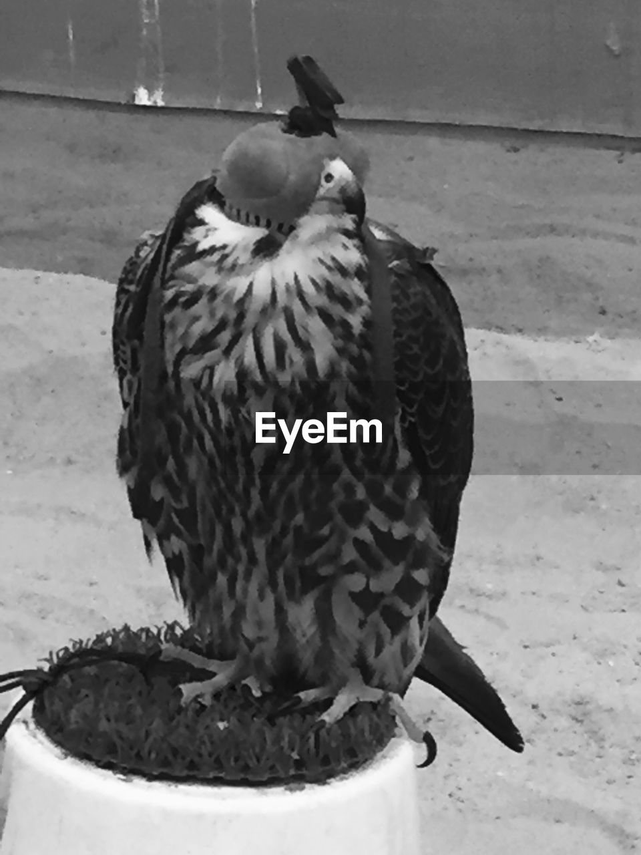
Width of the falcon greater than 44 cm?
no

